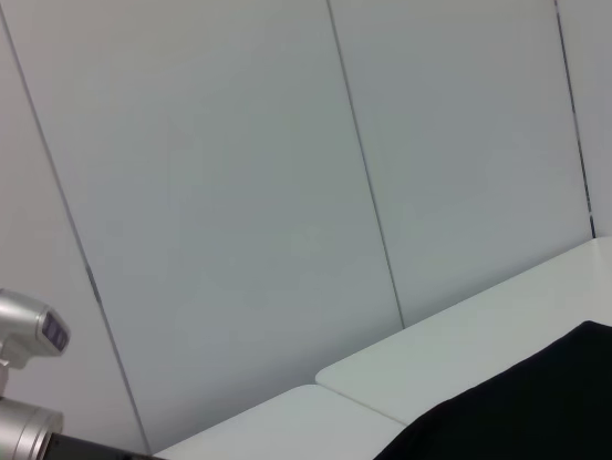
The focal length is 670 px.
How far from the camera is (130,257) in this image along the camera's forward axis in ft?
2.656

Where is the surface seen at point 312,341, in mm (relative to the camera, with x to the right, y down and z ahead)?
(9, 154, 918)

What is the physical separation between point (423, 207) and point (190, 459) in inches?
18.46

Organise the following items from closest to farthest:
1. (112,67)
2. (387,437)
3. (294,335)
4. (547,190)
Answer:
(387,437) < (112,67) < (294,335) < (547,190)

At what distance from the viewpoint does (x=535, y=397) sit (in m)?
0.657

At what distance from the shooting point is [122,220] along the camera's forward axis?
31.52 inches

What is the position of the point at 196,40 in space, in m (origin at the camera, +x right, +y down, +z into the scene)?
(-0.131, -0.226, 0.809)

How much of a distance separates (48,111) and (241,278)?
0.304 m

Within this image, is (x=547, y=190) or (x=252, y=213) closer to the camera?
(x=252, y=213)

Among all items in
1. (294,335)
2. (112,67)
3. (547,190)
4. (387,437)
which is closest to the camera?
(387,437)

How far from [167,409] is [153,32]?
45.9 cm

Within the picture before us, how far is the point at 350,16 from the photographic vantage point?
882 millimetres

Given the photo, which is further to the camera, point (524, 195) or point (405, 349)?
point (524, 195)

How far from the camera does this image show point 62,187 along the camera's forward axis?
0.771 metres

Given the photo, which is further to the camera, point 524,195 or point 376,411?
point 524,195

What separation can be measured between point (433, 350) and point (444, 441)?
0.227m

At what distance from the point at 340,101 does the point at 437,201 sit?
21.0 centimetres

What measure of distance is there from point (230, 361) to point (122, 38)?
0.418 meters

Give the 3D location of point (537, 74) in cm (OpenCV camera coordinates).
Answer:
(34.4, -23.0, 100.7)

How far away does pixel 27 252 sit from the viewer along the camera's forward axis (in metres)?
0.764

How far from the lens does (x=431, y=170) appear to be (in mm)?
961

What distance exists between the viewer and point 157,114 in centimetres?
80.1

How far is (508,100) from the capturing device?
0.995 m
